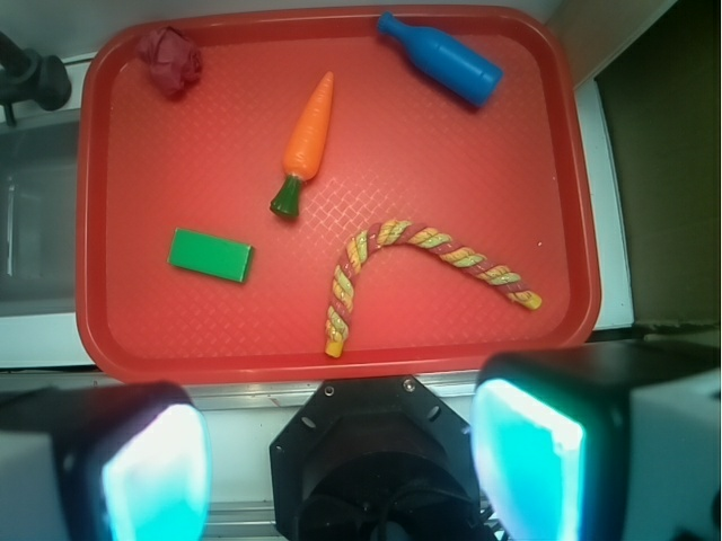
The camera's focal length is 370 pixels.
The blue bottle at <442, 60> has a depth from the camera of 28.9 centimetres.
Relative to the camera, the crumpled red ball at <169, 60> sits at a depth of 28.7 centimetres.
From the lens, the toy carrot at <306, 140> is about 29.1 centimetres away.
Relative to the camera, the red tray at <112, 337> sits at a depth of 28.9 centimetres.
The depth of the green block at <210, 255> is 28.8 centimetres.
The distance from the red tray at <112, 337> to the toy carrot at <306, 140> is 22.1 centimetres.
